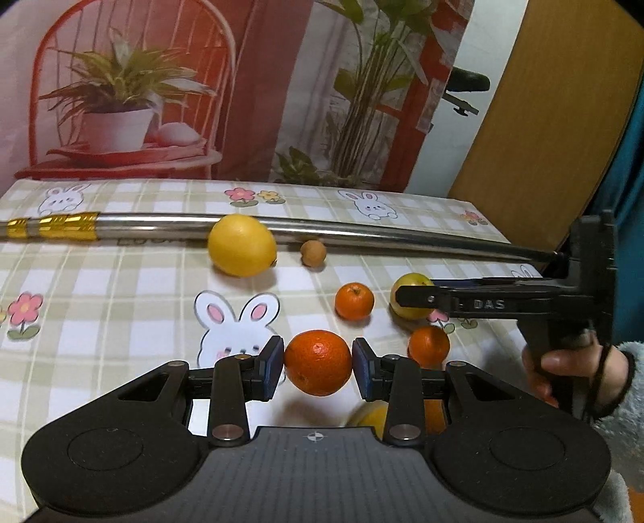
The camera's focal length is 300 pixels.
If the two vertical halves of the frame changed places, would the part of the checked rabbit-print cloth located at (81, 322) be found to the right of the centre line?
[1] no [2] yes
[2] yes
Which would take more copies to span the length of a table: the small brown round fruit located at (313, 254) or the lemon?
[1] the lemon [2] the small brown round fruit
[2] the small brown round fruit
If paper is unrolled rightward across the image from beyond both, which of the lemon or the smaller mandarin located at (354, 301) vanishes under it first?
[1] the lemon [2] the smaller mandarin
[1] the lemon
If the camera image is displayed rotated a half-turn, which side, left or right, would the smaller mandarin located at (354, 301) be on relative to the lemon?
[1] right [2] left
[2] left
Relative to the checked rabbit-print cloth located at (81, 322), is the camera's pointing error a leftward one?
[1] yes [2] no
[2] no
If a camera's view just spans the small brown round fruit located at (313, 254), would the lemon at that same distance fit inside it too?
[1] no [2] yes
[1] no
